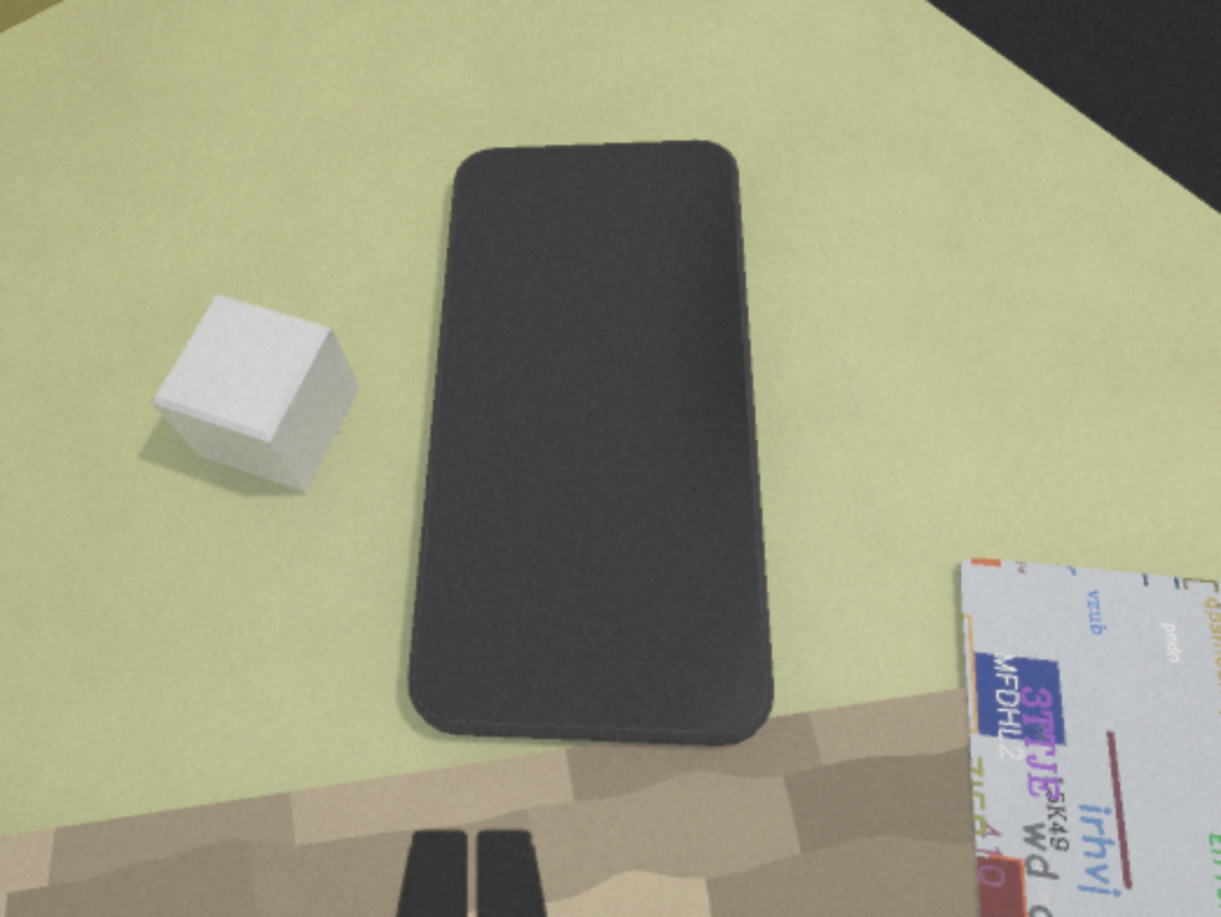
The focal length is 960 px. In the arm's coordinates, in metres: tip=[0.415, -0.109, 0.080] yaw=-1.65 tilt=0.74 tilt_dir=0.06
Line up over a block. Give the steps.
Block: pixel (260, 391)
Where the gripper would land if it went straight down: (531, 902)
Error right in the picture ≈ -0.056 m
Error up in the picture ≈ 0.104 m
Picture right, in the arm's axes = (cos(yaw), sin(yaw)) = (cos(-1.65), sin(-1.65)) = (-0.079, -0.997)
Picture up, in the arm's axes = (-sin(yaw), cos(yaw)) = (0.997, -0.079)
Move = error right * picture right + error up * picture up = -0.056 * (-0.079, -0.997) + 0.104 * (0.997, -0.079) = (0.108, 0.048) m
Target = tip + move = (0.415, -0.109) + (0.108, 0.048) = (0.523, -0.061) m
Distance to move = sqrt(0.108^2 + 0.048^2) = 0.118 m
Lined up already (within 0.02 m)? 0.118 >= 0.02, so no
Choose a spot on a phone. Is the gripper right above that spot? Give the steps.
Phone: pixel (595, 454)
Where the gripper would land if it went straight down: (531, 902)
Error right in the picture ≈ 0.018 m
Error up in the picture ≈ 0.094 m
Picture right, in the arm's axes = (cos(yaw), sin(yaw)) = (cos(-1.65), sin(-1.65)) = (-0.079, -0.997)
Picture up, in the arm's axes = (-sin(yaw), cos(yaw)) = (0.997, -0.079)
Move = error right * picture right + error up * picture up = 0.018 * (-0.079, -0.997) + 0.094 * (0.997, -0.079) = (0.092, -0.025) m
Target = tip + move = (0.415, -0.109) + (0.092, -0.025) = (0.507, -0.134) m
Distance to move = sqrt(0.092^2 + (-0.025)^2) = 0.095 m
Lined up (within 0.02 m)? 0.095 >= 0.02, so no
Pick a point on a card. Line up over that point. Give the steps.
Card: pixel (1102, 787)
Where the gripper would land if it went straight down: (531, 902)
Error right in the picture ≈ 0.113 m
Error up in the picture ≈ 0.019 m
Picture right, in the arm's axes = (cos(yaw), sin(yaw)) = (cos(-1.65), sin(-1.65)) = (-0.079, -0.997)
Picture up, in the arm's axes = (-sin(yaw), cos(yaw)) = (0.997, -0.079)
Move = error right * picture right + error up * picture up = 0.113 * (-0.079, -0.997) + 0.019 * (0.997, -0.079) = (0.010, -0.114) m
Target = tip + move = (0.415, -0.109) + (0.010, -0.114) = (0.425, -0.223) m
Distance to move = sqrt(0.010^2 + (-0.114)^2) = 0.114 m
Lined up already (within 0.02 m)? 0.114 >= 0.02, so no
